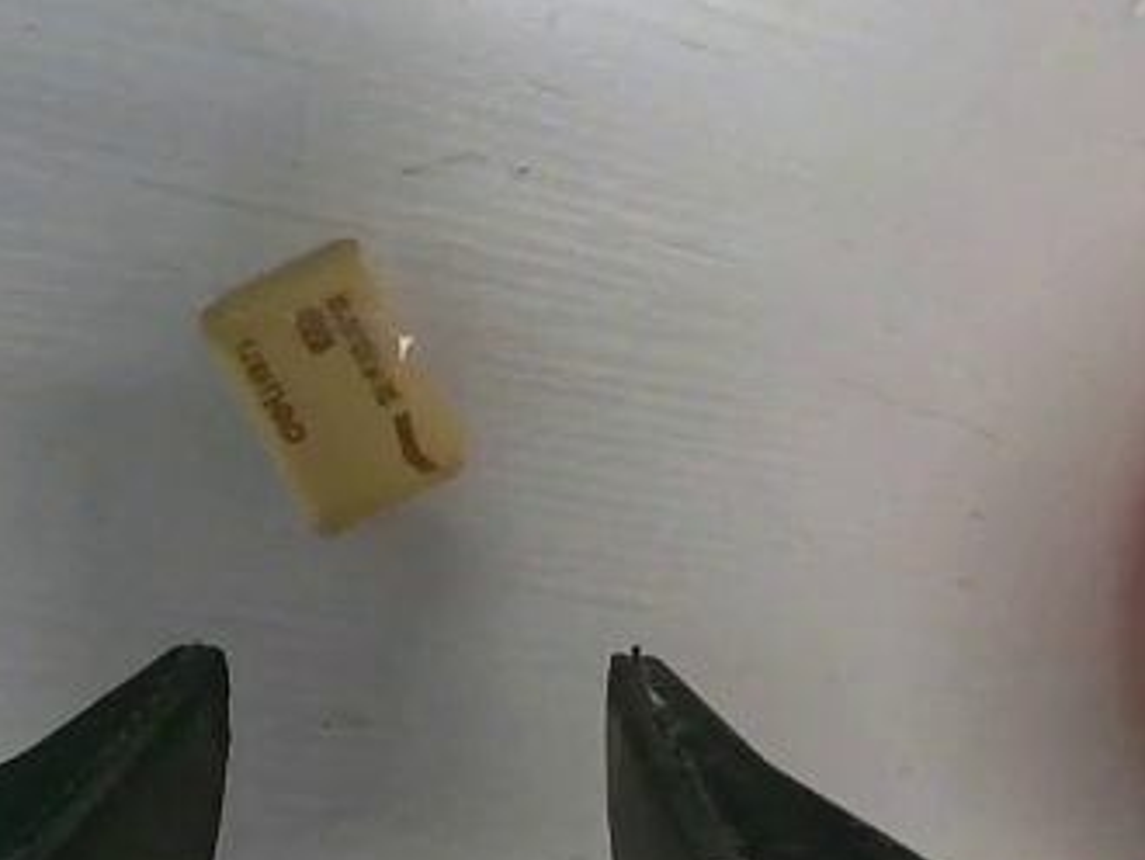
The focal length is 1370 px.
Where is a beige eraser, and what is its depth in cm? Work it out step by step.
Pixel: (359, 428)
Edge pixels: (271, 273), (400, 498)
Apparent size = sqrt((400 - 271)^2 + (498 - 273)^2) = 259 px
True size ≈ 3.3 cm
Distance = focal length * true size / apparent size = 1370 * 3.3 / 259 = 17.5 cm
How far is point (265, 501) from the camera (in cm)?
19.0
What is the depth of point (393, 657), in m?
0.203
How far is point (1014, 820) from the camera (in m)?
0.229
